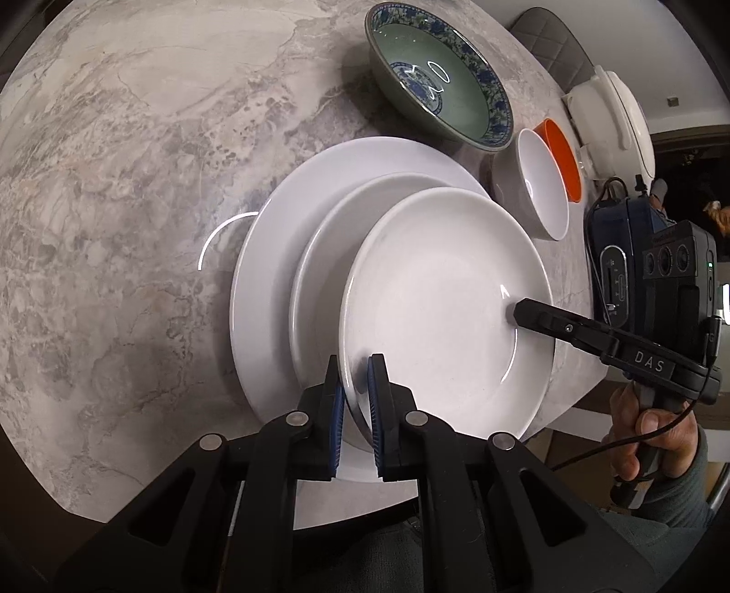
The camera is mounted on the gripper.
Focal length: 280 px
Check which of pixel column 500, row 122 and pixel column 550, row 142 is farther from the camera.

pixel column 550, row 142

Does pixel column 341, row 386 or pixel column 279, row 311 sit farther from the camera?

pixel column 279, row 311

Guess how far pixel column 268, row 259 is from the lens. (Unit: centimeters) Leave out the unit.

14.1

